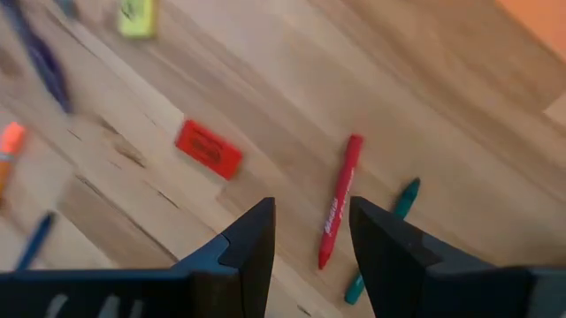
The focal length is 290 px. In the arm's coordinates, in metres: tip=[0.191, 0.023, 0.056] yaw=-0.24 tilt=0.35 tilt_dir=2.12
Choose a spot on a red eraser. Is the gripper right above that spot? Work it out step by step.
Red eraser: pixel (208, 147)
Going straight down, the gripper lands at: (334, 178)
Gap right in the picture ~ -0.083 m
Gap up in the picture ~ 0.017 m
Picture right, in the arm's axes = (cos(yaw), sin(yaw)) = (cos(-0.24), sin(-0.24)) = (0.971, -0.238)
Picture up, in the arm's axes = (-sin(yaw), cos(yaw)) = (0.238, 0.971)
Move = gap right * picture right + gap up * picture up = -0.083 * (0.971, -0.238) + 0.017 * (0.238, 0.971) = (-0.077, 0.036) m
New position = tip + move = (0.191, 0.023) + (-0.077, 0.036) = (0.114, 0.059) m
Distance to move = sqrt((-0.077)**2 + 0.036**2) = 0.085 m
Lined up (within 0.02 m)? 0.085 >= 0.02, so no
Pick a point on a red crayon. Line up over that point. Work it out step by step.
Red crayon: pixel (340, 199)
Going straight down, the gripper lands at: (334, 178)
Gap right in the picture ~ 0.003 m
Gap up in the picture ~ -0.014 m
Picture right, in the arm's axes = (cos(yaw), sin(yaw)) = (cos(-0.24), sin(-0.24)) = (0.971, -0.238)
Picture up, in the arm's axes = (-sin(yaw), cos(yaw)) = (0.238, 0.971)
Move = gap right * picture right + gap up * picture up = 0.003 * (0.971, -0.238) + (-0.014) * (0.238, 0.971) = (0.000, -0.014) m
New position = tip + move = (0.191, 0.023) + (0.000, -0.014) = (0.191, 0.009) m
Distance to move = sqrt(0.000**2 + (-0.014)**2) = 0.014 m
Lined up before moving (within 0.02 m)? 0.014 < 0.02, so yes
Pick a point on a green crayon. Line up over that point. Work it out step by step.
Green crayon: pixel (405, 202)
Going straight down, the gripper lands at: (334, 178)
Gap right in the picture ~ 0.040 m
Gap up in the picture ~ -0.013 m
Picture right, in the arm's axes = (cos(yaw), sin(yaw)) = (cos(-0.24), sin(-0.24)) = (0.971, -0.238)
Picture up, in the arm's axes = (-sin(yaw), cos(yaw)) = (0.238, 0.971)
Move = gap right * picture right + gap up * picture up = 0.040 * (0.971, -0.238) + (-0.013) * (0.238, 0.971) = (0.036, -0.022) m
New position = tip + move = (0.191, 0.023) + (0.036, -0.022) = (0.227, 0.001) m
Distance to move = sqrt(0.036**2 + (-0.022)**2) = 0.042 m
Lined up before moving (within 0.02 m)? 0.042 >= 0.02, so no
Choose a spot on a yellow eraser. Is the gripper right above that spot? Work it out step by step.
Yellow eraser: pixel (137, 16)
Going straight down, the gripper lands at: (334, 178)
Gap right in the picture ~ -0.133 m
Gap up in the picture ~ 0.105 m
Picture right, in the arm's axes = (cos(yaw), sin(yaw)) = (cos(-0.24), sin(-0.24)) = (0.971, -0.238)
Picture up, in the arm's axes = (-sin(yaw), cos(yaw)) = (0.238, 0.971)
Move = gap right * picture right + gap up * picture up = -0.133 * (0.971, -0.238) + 0.105 * (0.238, 0.971) = (-0.104, 0.134) m
New position = tip + move = (0.191, 0.023) + (-0.104, 0.134) = (0.087, 0.157) m
Distance to move = sqrt((-0.104)**2 + 0.134**2) = 0.170 m
Lined up (within 0.02 m)? 0.170 >= 0.02, so no
